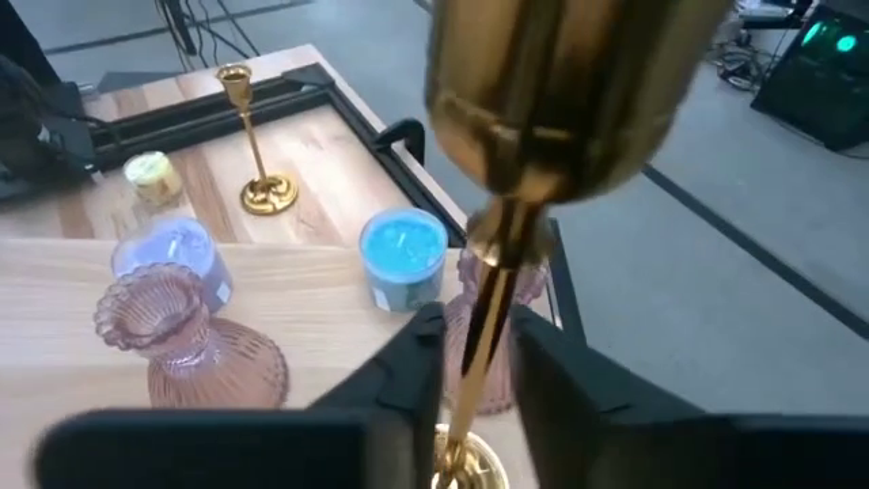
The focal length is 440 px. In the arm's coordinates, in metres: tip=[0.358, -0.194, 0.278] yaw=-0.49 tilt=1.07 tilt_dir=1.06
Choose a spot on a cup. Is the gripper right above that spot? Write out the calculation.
Cup: at (557, 82)
Where the gripper would land: (478, 321)
Error right in the image ~ 0.004 m
Error up in the image ~ 0.000 m
Image right, in the arm's axes = (cos(yaw), sin(yaw)) = (cos(-0.49), sin(-0.49)) = (0.882, -0.471)
Image up, in the arm's axes = (-sin(yaw), cos(yaw)) = (0.471, 0.882)
Move = error right * image right + error up * image up = 0.004 * (0.882, -0.471) + 0.000 * (0.471, 0.882) = (0.004, -0.002) m
Target = tip + move = (0.358, -0.194) + (0.004, -0.002) = (0.362, -0.196) m
Length of the move = sqrt(0.004**2 + (-0.002)**2) = 0.004 m
Lined up (within 0.02 m)? 0.004 < 0.02, so yes
